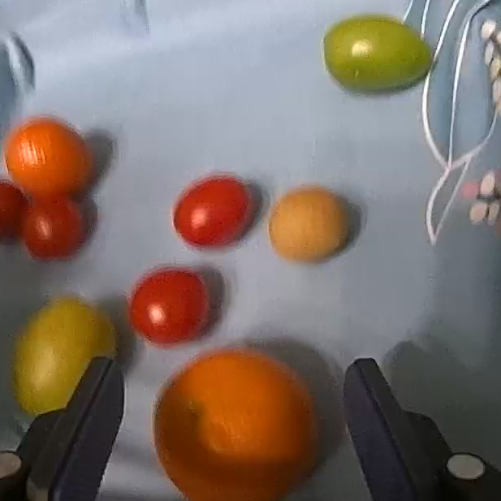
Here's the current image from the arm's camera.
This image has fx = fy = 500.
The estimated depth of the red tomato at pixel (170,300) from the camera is 0.159m.
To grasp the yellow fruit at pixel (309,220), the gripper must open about 0.026m.
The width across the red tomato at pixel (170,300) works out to 0.027m.
